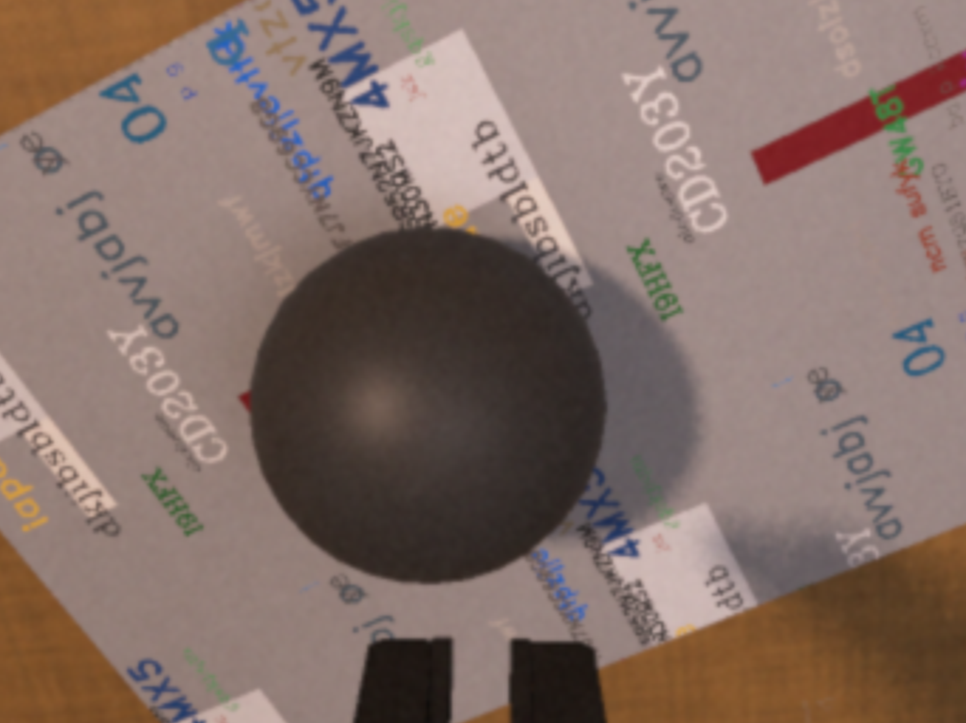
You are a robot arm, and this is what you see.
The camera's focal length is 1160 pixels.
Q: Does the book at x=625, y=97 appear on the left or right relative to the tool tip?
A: right
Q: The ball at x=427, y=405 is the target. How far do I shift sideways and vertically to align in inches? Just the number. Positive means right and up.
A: -0.3, 0.5
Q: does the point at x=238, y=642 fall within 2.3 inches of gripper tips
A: nope
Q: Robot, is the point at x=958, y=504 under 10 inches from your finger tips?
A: yep
